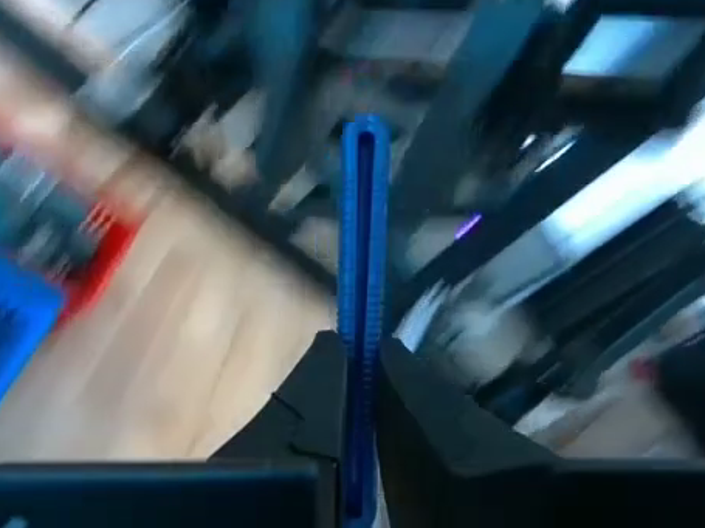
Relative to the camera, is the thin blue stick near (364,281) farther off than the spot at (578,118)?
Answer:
nope
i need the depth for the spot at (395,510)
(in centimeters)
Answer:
7.9 cm
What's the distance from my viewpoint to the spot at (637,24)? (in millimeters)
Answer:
158 mm
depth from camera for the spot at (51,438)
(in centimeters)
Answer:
27.7 cm
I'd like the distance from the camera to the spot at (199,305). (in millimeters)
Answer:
448 mm
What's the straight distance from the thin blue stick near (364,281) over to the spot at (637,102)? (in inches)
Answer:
4.9 in
